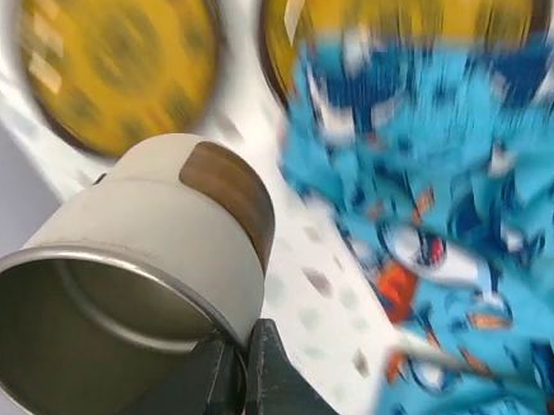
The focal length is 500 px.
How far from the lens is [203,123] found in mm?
336

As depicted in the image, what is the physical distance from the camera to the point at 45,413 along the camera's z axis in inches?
5.41

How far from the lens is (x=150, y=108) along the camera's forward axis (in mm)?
332

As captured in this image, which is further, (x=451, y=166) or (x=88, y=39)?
(x=88, y=39)

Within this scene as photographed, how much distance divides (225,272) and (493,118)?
177mm

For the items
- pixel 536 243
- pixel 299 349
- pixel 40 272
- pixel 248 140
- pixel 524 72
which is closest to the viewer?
pixel 40 272

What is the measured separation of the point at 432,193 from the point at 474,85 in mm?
72

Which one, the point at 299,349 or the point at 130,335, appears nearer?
the point at 130,335

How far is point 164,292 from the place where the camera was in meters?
0.16

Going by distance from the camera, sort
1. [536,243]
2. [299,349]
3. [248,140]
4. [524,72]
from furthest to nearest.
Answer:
[299,349] → [248,140] → [536,243] → [524,72]

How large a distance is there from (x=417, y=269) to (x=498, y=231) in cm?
4.8

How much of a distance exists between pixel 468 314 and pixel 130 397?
201mm

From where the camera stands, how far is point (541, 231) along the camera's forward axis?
255mm

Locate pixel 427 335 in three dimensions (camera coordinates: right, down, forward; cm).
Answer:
(9.9, 8.5, 32.1)

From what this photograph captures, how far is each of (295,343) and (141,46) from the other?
230mm

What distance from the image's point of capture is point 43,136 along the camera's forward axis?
381mm

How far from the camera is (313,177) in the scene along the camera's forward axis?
276 mm

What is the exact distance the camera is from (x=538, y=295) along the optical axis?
0.26 metres

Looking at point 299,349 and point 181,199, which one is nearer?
point 181,199

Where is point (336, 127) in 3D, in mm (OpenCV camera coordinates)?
(29, -39, 245)

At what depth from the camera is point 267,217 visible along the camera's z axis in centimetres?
16.5

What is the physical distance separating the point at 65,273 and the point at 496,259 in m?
0.22

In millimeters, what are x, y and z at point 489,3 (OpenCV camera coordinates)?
(110, -105, 262)
